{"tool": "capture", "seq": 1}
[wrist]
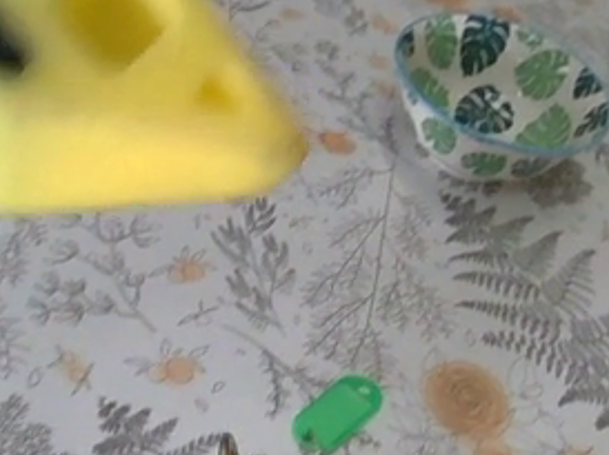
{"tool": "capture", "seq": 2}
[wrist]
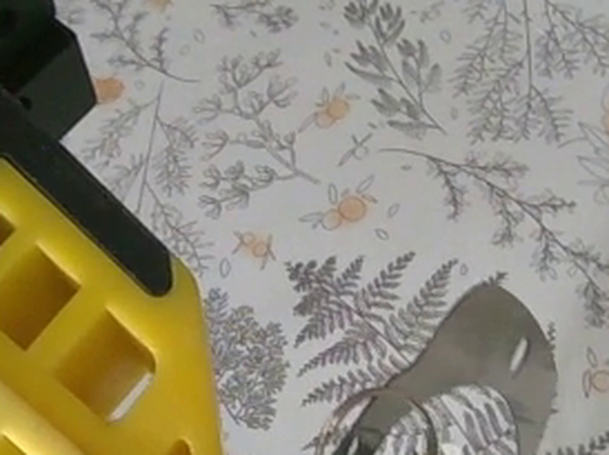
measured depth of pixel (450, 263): 0.352 meters.
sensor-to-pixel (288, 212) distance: 0.389 meters.
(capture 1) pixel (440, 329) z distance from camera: 0.420 meters.
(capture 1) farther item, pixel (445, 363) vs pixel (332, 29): Pixel (332, 29).
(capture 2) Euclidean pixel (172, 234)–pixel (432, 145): 0.124 meters.
